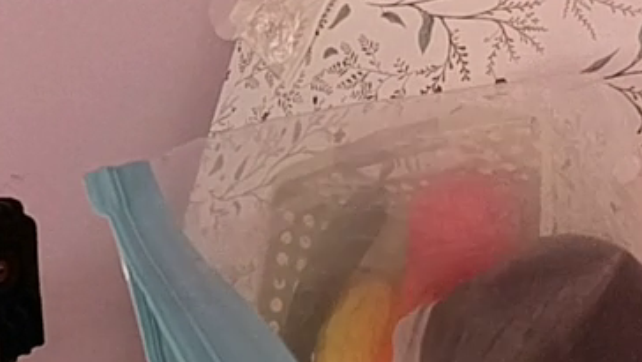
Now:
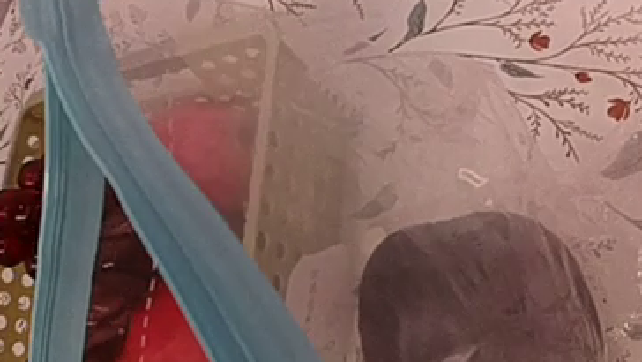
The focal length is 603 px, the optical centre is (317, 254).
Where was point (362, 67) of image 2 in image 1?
[601, 88]
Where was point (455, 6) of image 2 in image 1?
out of view
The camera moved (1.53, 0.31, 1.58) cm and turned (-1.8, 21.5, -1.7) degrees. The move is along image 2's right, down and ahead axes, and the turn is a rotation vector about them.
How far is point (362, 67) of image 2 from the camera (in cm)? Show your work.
In image 1: (601, 88)
Lens distortion: too large to triangulate
Estimated depth: about 32.8 cm
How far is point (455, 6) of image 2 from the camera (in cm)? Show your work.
In image 1: out of view, so can't triangulate
Estimated depth: about 30.7 cm
